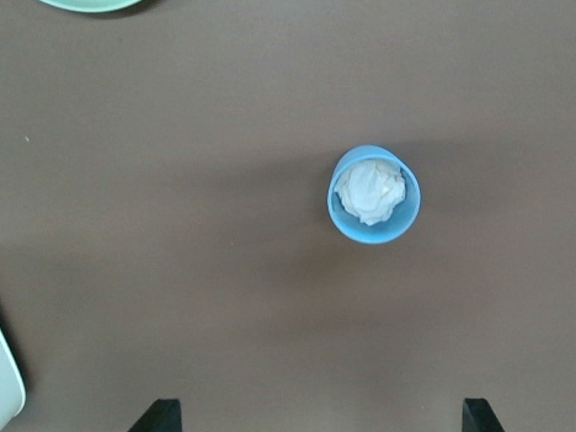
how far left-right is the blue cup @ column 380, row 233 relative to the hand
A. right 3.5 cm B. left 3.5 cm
A
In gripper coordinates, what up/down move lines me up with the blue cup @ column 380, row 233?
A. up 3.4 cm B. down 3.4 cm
A
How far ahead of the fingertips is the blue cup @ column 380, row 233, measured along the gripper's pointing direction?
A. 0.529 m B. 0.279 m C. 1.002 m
B
